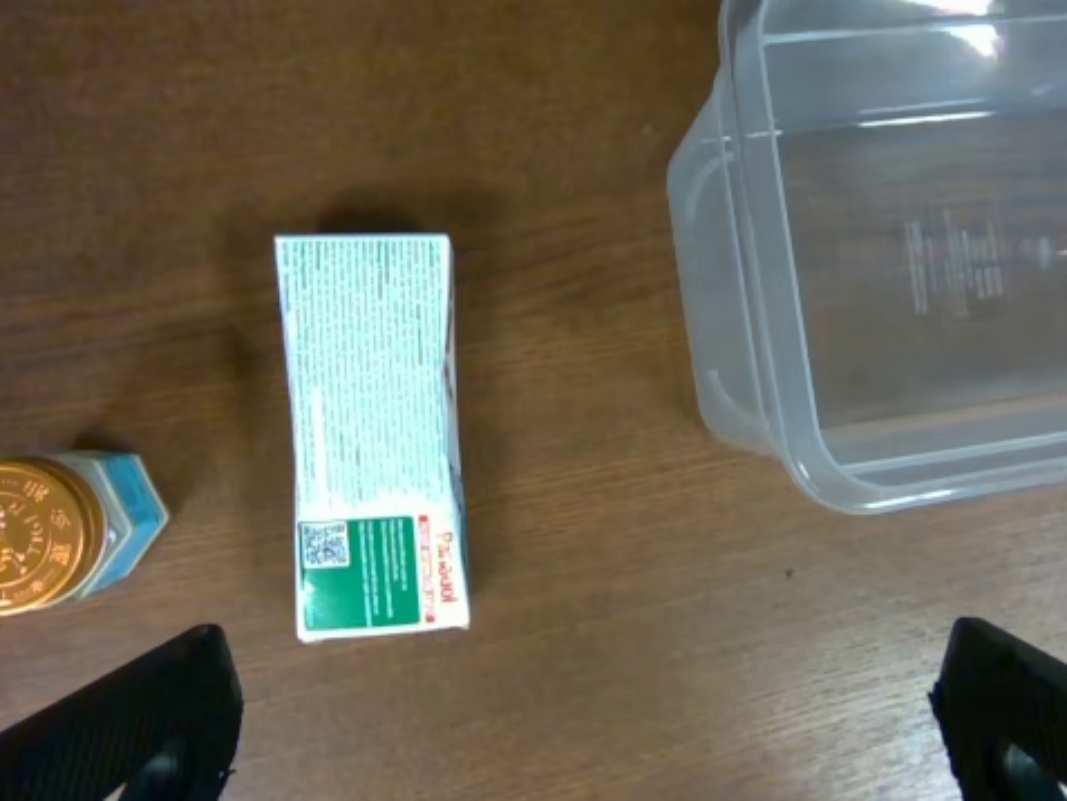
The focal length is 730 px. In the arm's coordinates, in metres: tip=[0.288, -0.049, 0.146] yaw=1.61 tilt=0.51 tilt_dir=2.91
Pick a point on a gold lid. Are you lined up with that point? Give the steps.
Gold lid: at (14, 522)
Where the gripper would land: (523, 517)
Offset right in the image ≈ -0.130 m
Offset up in the image ≈ 0.005 m
Image right, in the arm's axes = (cos(yaw), sin(yaw)) = (cos(1.61), sin(1.61)) = (-0.039, 0.999)
Image up, in the arm's axes = (-sin(yaw), cos(yaw)) = (-0.999, -0.039)
Move = offset right × image right + offset up × image up = -0.130 × (-0.039, 0.999) + 0.005 × (-0.999, -0.039) = (0.000, -0.130) m
Target = tip + move = (0.288, -0.049) + (0.000, -0.130) = (0.288, -0.179) m
Length of the move = √(0.000² + (-0.130)²) = 0.130 m
Lined up (within 0.02 m)? 0.130 ≥ 0.02, so no
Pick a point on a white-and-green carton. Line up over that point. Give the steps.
White-and-green carton: at (365, 287)
Where the gripper would land: (523, 517)
Offset right in the image ≈ -0.049 m
Offset up in the image ≈ 0.072 m
Image right, in the arm's axes = (cos(yaw), sin(yaw)) = (cos(1.61), sin(1.61)) = (-0.039, 0.999)
Image up, in the arm's axes = (-sin(yaw), cos(yaw)) = (-0.999, -0.039)
Move = offset right × image right + offset up × image up = -0.049 × (-0.039, 0.999) + 0.072 × (-0.999, -0.039) = (-0.070, -0.052) m
Target = tip + move = (0.288, -0.049) + (-0.070, -0.052) = (0.218, -0.101) m
Length of the move = √((-0.070)² + (-0.052)²) = 0.087 m
Lined up before the move (within 0.02 m)? 0.087 ≥ 0.02, so no
